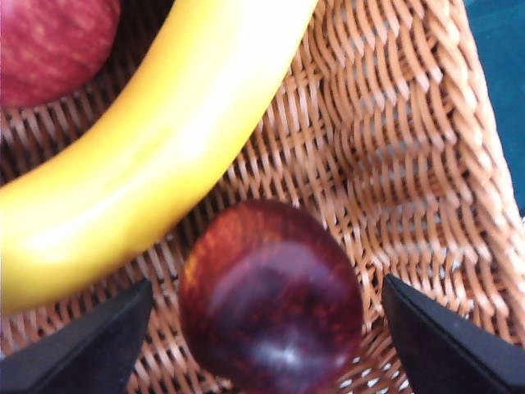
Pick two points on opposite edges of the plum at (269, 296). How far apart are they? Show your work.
Real size ≈ 5.6 cm
Edge pixels: (178, 296), (360, 296)
Size in the image = 360 - 178 = 182 px
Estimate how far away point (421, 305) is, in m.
0.098
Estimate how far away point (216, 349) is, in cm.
10.4
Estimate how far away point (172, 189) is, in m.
0.116
